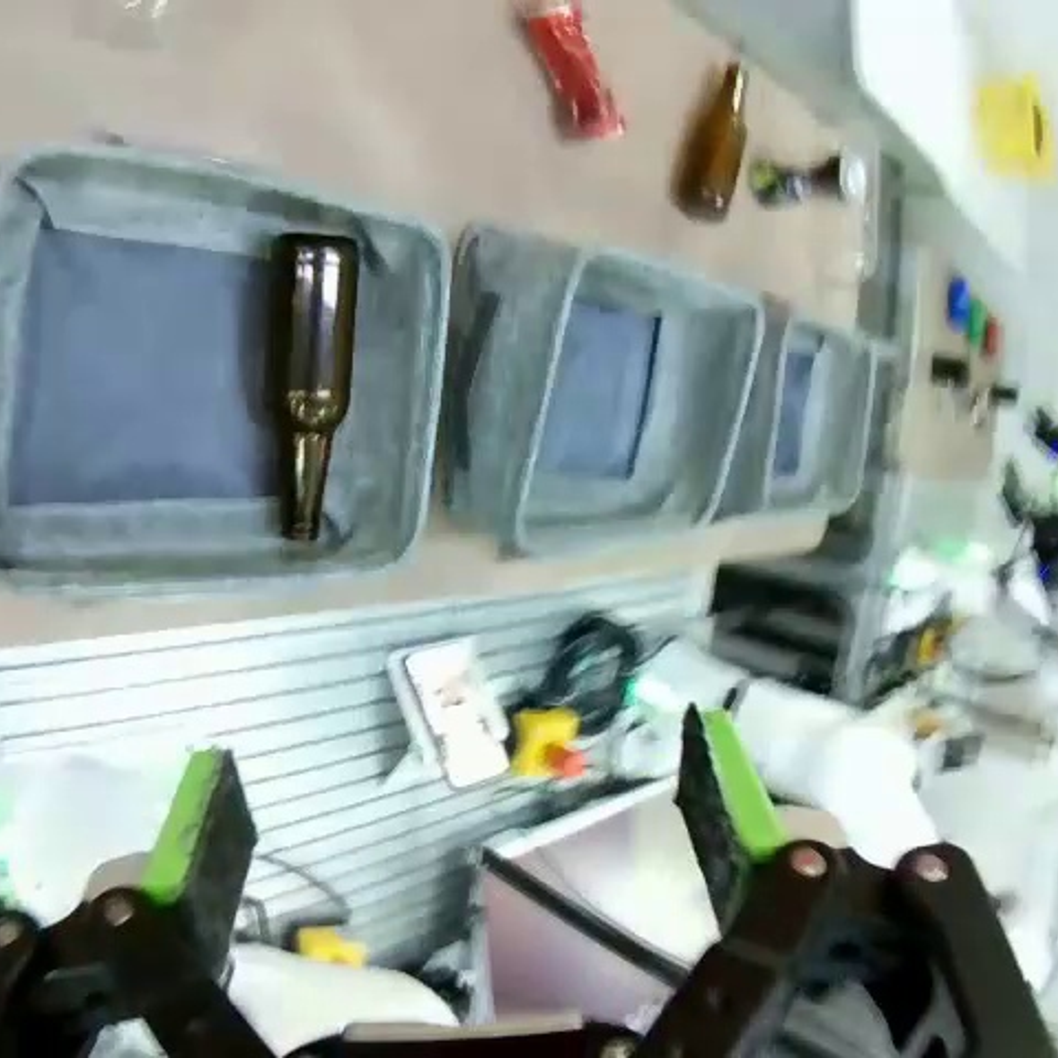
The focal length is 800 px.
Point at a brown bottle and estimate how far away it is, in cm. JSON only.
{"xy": [314, 265], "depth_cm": 45.5}
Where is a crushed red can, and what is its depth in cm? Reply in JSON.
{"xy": [563, 31], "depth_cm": 53.3}
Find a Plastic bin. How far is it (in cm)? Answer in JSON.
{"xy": [117, 424], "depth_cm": 44.9}
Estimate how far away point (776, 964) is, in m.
0.07
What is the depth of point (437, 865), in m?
0.93
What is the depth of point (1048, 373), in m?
2.67
